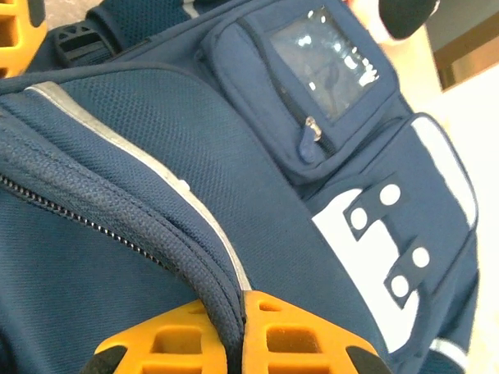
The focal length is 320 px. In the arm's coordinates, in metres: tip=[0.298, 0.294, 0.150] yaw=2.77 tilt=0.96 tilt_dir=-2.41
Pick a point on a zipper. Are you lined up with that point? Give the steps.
Zipper: pixel (306, 121)
Where the gripper would land if lowered straight down: (167, 308)
Offset right in the image ~ 0.083 m
Offset up in the image ~ 0.115 m
Image right, in the arm's axes = (cos(yaw), sin(yaw)) = (cos(2.77), sin(2.77)) = (-0.932, 0.363)
Image up, in the arm's axes = (-sin(yaw), cos(yaw)) = (-0.363, -0.932)
Move = offset right * image right + offset up * image up = 0.083 * (-0.932, 0.363) + 0.115 * (-0.363, -0.932) = (-0.119, -0.077) m
Target = tip + move = (0.298, 0.294) + (-0.119, -0.077) = (0.179, 0.217) m
Distance to move = sqrt((-0.119)**2 + (-0.077)**2) = 0.142 m
Lined up (within 0.02 m)? 0.142 >= 0.02, so no
